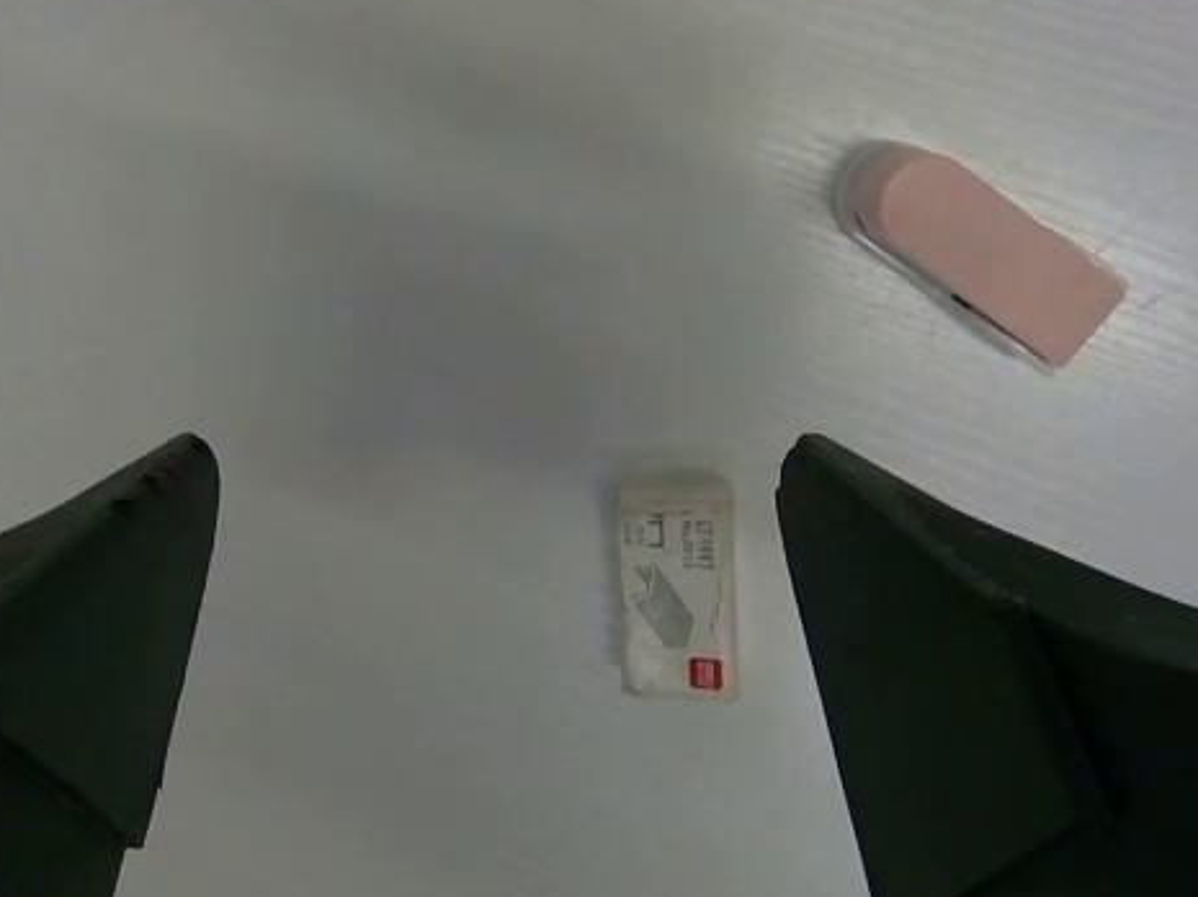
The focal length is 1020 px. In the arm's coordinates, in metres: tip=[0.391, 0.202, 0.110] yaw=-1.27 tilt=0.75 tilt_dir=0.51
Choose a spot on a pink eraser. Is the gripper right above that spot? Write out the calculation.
Pink eraser: at (975, 251)
Where the gripper would land: (587, 341)
Error right in the picture ≈ 0.086 m
Error up in the picture ≈ 0.026 m
Picture right, in the arm's axes = (cos(yaw), sin(yaw)) = (cos(-1.27), sin(-1.27)) = (0.296, -0.955)
Picture up, in the arm's axes = (-sin(yaw), cos(yaw)) = (0.955, 0.296)
Move = error right * picture right + error up * picture up = 0.086 * (0.296, -0.955) + 0.026 * (0.955, 0.296) = (0.050, -0.074) m
Goal = tip + move = (0.391, 0.202) + (0.050, -0.074) = (0.441, 0.128) m
Length of the move = sqrt(0.050^2 + (-0.074)^2) = 0.089 m
Lined up (within 0.02 m)? 0.089 >= 0.02, so no
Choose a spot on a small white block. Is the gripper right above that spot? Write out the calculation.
Small white block: at (678, 583)
Where the gripper would land: (587, 341)
Error right in the picture ≈ 0.024 m
Error up in the picture ≈ -0.060 m
Picture right, in the arm's axes = (cos(yaw), sin(yaw)) = (cos(-1.27), sin(-1.27)) = (0.296, -0.955)
Picture up, in the arm's axes = (-sin(yaw), cos(yaw)) = (0.955, 0.296)
Move = error right * picture right + error up * picture up = 0.024 * (0.296, -0.955) + (-0.060) * (0.955, 0.296) = (-0.050, -0.041) m
Goal = tip + move = (0.391, 0.202) + (-0.050, -0.041) = (0.341, 0.161) m
Length of the move = sqrt((-0.050)^2 + (-0.041)^2) = 0.065 m
Lined up (within 0.02 m)? 0.065 >= 0.02, so no
